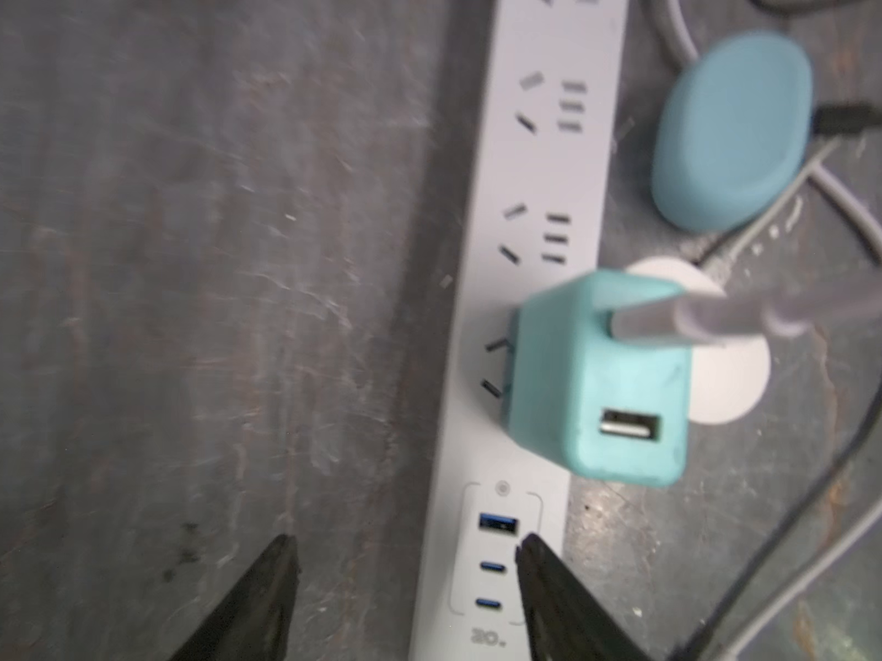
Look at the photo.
What's the gripper-frame vertical offset between the gripper's line and the light-teal cube charger at column 594, row 393, in cm? Just the number. Positive means down.

-4.5

What's the gripper-frame vertical offset between the gripper's line and the power strip, in cm? Just the number. Use signs: + is down.

-6.6

How far left/right must the TCP travel to sit in line with the light-teal cube charger at column 594, row 393, in cm? Just the number. Use signs: + is right.

+3.8

Please tell me the depth of the light-teal cube charger at column 594, row 393 as seen from the camera. In cm, please. Just the number.

7.4

Where is the power strip left-right relative to the gripper fingers, and how far, in cm? Just the number. Use signs: + is right.

+4.3

Would moving the gripper 15cm in its pointing direction leave it still before the power strip? Return a boolean.

False

